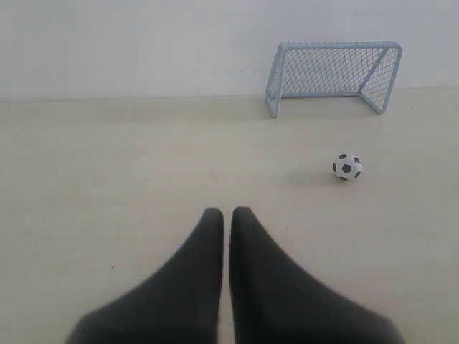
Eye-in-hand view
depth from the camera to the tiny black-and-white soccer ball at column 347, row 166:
44 cm
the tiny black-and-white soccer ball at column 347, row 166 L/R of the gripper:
Right
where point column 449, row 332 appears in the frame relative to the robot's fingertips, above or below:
Below
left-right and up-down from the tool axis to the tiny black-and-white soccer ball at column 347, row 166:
15 cm to the right and 10 cm down
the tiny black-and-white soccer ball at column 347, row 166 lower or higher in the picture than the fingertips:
Higher
